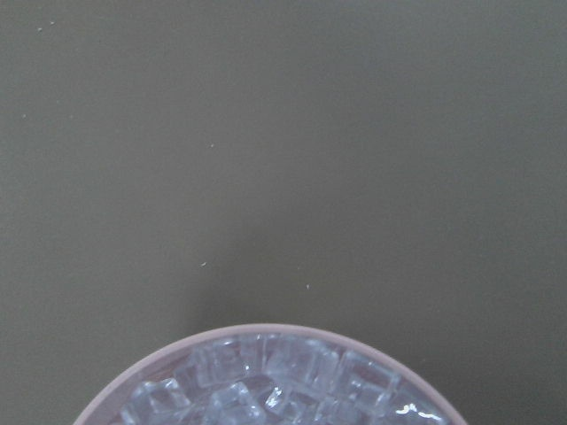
<question>Depth of the surface at (297, 156) from the viewer? Roughly is fine.</question>
<answer>Estimated at 275mm.</answer>
<question>what's the real distance the surface at (273, 195) to the surface at (297, 156)
Roughly is fine.</question>
<answer>My estimate is 31mm.</answer>
<question>For this image, determine the depth of the surface at (241, 267). Roughly is fine.</question>
<answer>About 270mm from the camera.</answer>
<question>Report the depth value at the surface at (197, 23). Roughly is fine.</question>
<answer>Roughly 286mm from the viewpoint.</answer>
<question>Q: distance between the surface at (241, 267) and the surface at (475, 205)? Roughly is fine.</question>
<answer>The distance is about 158mm.</answer>
<question>What's the spatial distance between the surface at (252, 158) and the surface at (236, 293)? Roughly is fine.</question>
<answer>The distance is about 90mm.</answer>
